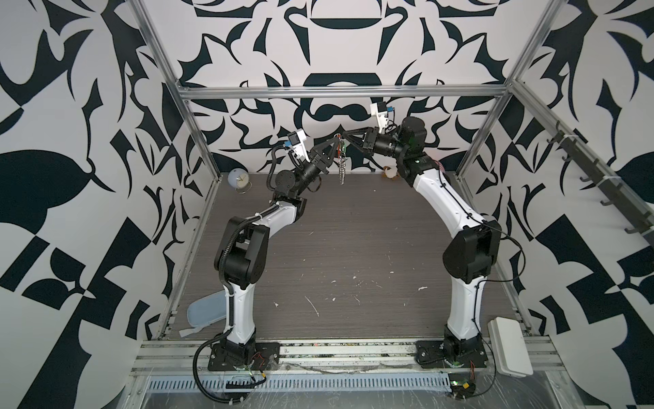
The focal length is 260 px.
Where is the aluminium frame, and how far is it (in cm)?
(494, 88), 96.8 cm
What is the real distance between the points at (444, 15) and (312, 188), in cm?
66.8
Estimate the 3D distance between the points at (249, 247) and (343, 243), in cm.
52.1
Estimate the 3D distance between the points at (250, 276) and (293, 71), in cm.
72.5
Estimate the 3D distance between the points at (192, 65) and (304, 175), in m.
0.585
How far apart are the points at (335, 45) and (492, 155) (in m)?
0.762
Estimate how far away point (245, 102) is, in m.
1.010
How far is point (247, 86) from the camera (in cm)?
95.5
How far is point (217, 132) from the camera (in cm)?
111.1
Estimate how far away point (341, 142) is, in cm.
77.1
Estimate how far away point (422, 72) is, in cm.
92.9
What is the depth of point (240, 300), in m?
0.578
